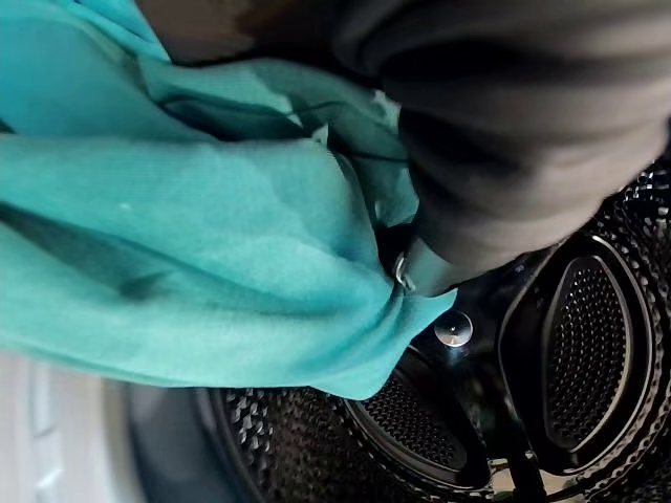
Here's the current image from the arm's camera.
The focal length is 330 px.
(1) Is the surface at x=549, y=231 farther from the camera than the surface at x=359, y=367? (Y/N)
Solution: N
(2) please estimate depth for the surface at x=385, y=33
Solution: 62 mm
(3) Depth of the surface at x=423, y=93 from the viewer?
Solution: 67 mm
(4) From where this photo was taken, how far away is the surface at x=214, y=371?
Solution: 84 mm
(5) How far into the scene is the surface at x=3, y=242, counting from the camera?
Solution: 79 mm
(6) Q: distance between the surface at x=549, y=231 and the surface at x=423, y=93?
Solution: 46 mm
(7) depth from camera for the surface at x=237, y=300
Solution: 82 mm
